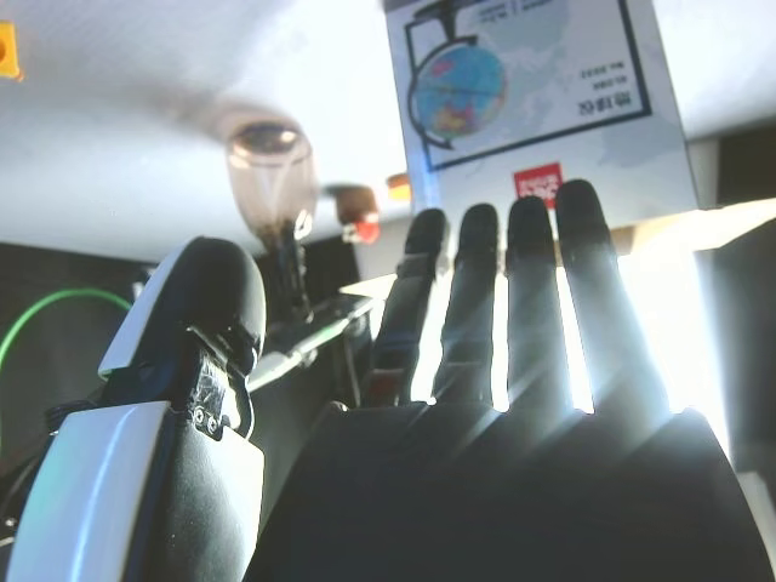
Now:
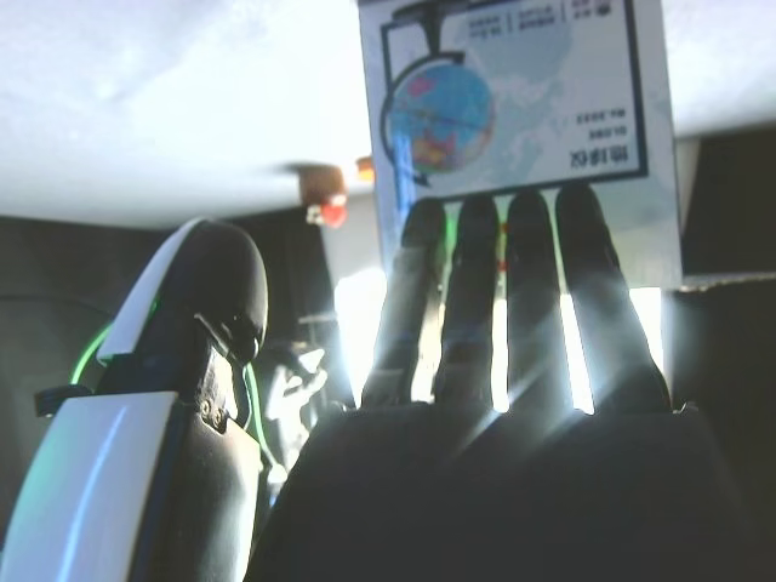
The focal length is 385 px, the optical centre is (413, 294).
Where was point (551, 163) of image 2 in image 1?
[561, 114]
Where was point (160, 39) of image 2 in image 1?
[222, 57]
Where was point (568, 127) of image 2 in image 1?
[573, 83]
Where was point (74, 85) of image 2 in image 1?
[149, 106]
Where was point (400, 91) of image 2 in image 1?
[423, 74]
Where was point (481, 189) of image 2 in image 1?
[499, 147]
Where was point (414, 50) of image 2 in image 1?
[433, 40]
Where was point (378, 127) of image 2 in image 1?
[406, 108]
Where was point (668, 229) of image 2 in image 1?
[677, 160]
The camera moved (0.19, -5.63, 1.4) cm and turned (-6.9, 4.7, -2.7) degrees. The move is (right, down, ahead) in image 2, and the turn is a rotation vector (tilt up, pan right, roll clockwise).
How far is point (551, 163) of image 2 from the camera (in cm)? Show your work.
In image 1: (561, 114)
Lens distortion: small
With the camera's turn undone = (561, 114) rotated by (6.9, -4.7, 2.7) degrees = (544, 67)
Shift in y = 67 − 163 = -96 px
Pixels from centre = 67 − 294 = -227 px
Depth = (focal length × move down − pixels from centre × move ahead) / shift = (385 × (-5.63) − (-227) × 1.4) / (-96) = (-2167.55 − (-317.8)) / (-96) = -1849.75 / (-96) = 19.3 cm
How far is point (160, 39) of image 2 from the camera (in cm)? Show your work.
In image 1: (222, 57)
Lens distortion: too large to triangulate
Depth ≈ 22.2 cm
